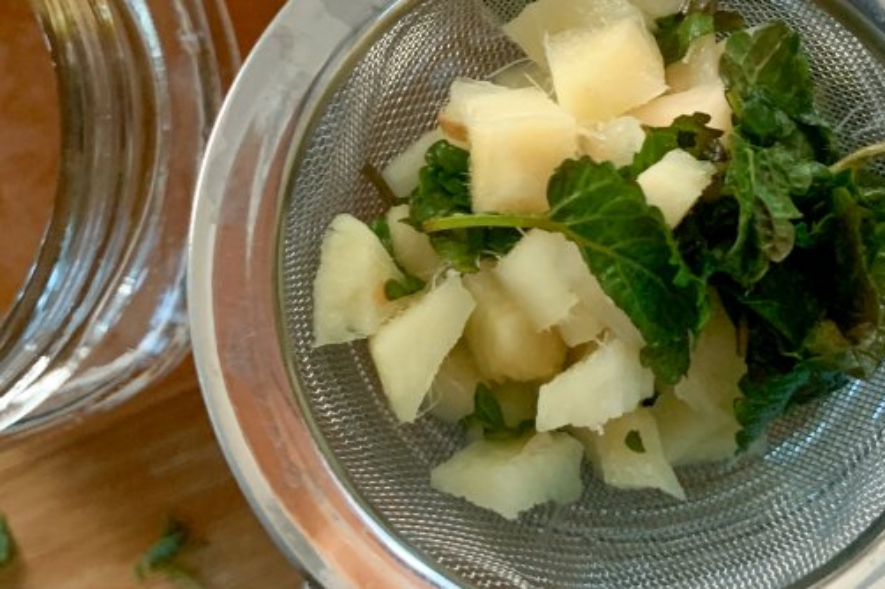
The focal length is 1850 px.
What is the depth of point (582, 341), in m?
0.176
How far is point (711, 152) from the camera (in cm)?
17.4
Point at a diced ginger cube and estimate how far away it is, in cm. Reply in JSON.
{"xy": [704, 397], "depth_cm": 17.8}
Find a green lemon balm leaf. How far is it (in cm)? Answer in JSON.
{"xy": [617, 256], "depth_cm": 16.7}
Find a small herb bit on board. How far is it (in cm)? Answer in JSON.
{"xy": [170, 556], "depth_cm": 19.3}
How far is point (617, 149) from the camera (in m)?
0.173
